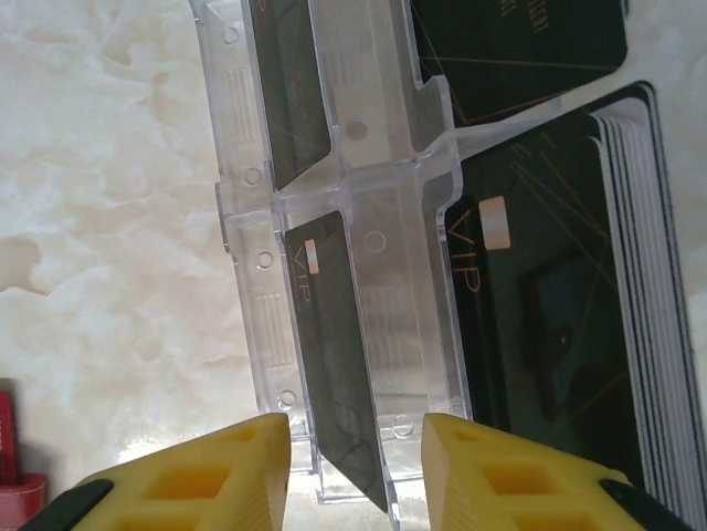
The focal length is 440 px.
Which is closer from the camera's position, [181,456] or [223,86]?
[181,456]

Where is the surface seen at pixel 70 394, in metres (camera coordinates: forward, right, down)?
(0.199, -0.131, 0.057)

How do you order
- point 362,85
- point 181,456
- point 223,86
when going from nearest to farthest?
point 181,456 → point 362,85 → point 223,86

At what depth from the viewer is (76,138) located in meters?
0.194

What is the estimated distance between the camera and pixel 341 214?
0.126 m

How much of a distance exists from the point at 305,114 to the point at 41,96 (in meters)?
0.144

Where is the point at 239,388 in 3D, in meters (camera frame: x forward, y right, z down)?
(0.194, -0.051, 0.053)

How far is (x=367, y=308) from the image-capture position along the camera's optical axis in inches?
4.80

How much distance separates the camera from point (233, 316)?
19.3cm

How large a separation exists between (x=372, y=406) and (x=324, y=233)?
53 millimetres

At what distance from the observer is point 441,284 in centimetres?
11.1

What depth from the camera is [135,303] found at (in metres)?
0.195

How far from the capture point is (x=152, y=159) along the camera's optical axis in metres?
0.193

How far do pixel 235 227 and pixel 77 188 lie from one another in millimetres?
76

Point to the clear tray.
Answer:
(381,221)

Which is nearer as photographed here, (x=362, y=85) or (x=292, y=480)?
(x=362, y=85)

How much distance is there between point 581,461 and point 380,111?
3.70 inches

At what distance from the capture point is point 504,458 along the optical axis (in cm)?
7.1

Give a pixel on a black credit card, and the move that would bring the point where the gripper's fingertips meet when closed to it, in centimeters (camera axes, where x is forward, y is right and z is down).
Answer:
[337,377], offset (4.0, -0.6, -0.2)
